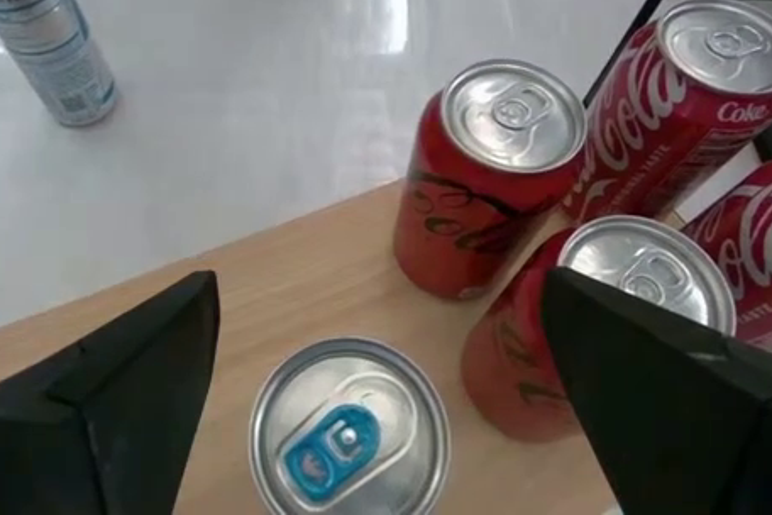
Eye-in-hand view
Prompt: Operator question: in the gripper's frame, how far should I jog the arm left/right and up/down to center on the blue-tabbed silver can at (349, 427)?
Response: The gripper should go 5 mm left and 46 mm down.

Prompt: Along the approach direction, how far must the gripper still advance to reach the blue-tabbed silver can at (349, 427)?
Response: Still 17 mm.

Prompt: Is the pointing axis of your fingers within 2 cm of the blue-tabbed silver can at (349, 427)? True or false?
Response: False

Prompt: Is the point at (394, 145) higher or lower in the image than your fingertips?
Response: In the image, the point at (394, 145) appears higher than the fingertips.

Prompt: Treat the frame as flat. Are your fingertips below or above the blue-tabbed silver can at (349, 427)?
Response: The fingertips appear above the blue-tabbed silver can at (349, 427) in the frame.

